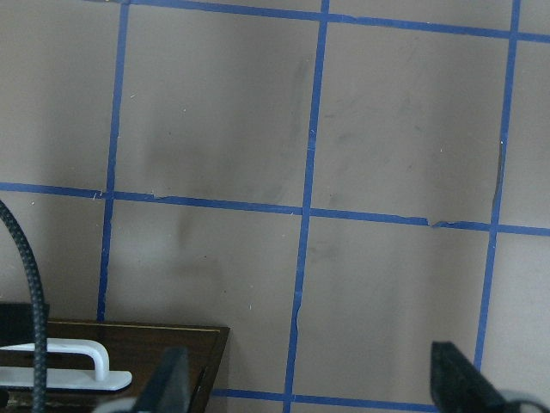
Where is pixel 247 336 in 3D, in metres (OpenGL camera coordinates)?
(-0.035, -0.162, -0.502)

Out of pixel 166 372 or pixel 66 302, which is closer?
pixel 166 372

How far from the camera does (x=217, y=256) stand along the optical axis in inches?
19.52

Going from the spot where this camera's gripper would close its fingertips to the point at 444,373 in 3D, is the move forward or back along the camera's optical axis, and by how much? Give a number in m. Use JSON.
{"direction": "back", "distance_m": 0.027}

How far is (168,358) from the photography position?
5.31 inches

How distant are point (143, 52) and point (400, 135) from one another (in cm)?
32.8

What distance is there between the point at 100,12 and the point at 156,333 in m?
0.389

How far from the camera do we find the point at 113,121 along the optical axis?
1.589 feet

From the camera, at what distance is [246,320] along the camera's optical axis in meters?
0.501

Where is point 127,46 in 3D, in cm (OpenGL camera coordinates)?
(-17.9, 19.5, -48.0)

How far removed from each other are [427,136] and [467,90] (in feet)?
0.241

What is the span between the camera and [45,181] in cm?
48.7

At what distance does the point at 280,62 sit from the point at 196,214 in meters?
0.212

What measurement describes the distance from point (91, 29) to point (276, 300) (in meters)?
0.399

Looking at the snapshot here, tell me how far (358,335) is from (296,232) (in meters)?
0.153

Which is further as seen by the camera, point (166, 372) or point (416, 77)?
point (416, 77)

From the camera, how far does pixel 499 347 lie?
1.662ft

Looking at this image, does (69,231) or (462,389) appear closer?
(462,389)

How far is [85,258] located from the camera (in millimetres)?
494

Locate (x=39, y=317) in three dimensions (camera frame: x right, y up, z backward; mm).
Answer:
(-163, -76, -274)

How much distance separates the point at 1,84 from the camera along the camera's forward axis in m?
0.480

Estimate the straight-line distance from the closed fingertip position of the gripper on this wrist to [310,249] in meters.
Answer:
0.338

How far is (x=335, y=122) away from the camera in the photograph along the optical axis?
1.604 ft

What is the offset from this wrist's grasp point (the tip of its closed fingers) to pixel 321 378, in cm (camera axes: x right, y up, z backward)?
(4.6, -15.8, -34.6)

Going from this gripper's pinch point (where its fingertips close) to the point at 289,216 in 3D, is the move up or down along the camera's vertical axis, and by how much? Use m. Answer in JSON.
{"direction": "up", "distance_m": 0.047}
